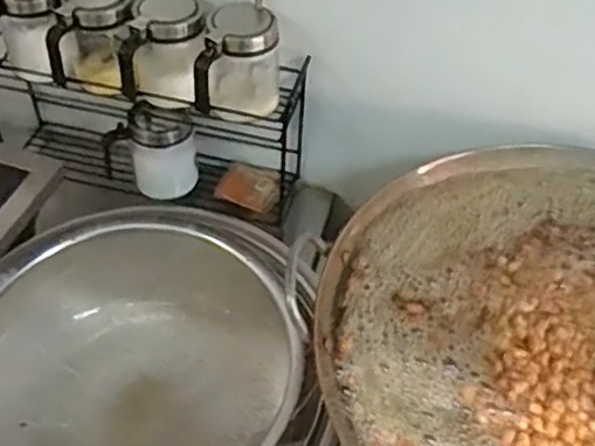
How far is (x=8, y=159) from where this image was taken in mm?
927

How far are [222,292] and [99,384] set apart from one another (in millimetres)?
146

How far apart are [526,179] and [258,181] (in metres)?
0.325

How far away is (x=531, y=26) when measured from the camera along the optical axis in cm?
92.9

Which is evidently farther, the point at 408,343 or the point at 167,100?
the point at 167,100

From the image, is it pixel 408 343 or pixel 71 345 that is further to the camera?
pixel 71 345

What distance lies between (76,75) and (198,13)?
164 mm

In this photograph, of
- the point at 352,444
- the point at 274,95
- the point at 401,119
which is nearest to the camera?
the point at 352,444

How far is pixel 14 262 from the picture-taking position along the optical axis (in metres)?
0.697

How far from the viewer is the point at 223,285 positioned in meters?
0.734

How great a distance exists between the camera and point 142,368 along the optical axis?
0.709 meters

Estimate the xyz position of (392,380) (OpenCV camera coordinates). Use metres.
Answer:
(0.075, 0.125, 0.569)

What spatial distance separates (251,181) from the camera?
88.5 cm

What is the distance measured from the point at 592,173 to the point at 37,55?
0.611 meters

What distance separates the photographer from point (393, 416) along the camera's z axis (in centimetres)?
55.0

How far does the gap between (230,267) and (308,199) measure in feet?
0.678

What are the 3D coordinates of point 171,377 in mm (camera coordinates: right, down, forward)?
(-123, 151, 706)

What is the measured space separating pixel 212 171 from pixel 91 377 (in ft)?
1.047

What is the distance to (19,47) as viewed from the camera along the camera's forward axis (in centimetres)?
78.9

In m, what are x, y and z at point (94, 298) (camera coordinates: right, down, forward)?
(-0.203, 0.075, 0.723)

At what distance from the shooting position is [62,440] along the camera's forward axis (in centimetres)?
64.4

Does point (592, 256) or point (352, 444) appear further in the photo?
point (592, 256)

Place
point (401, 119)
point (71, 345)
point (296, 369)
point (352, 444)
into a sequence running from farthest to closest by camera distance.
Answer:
point (401, 119) → point (71, 345) → point (296, 369) → point (352, 444)
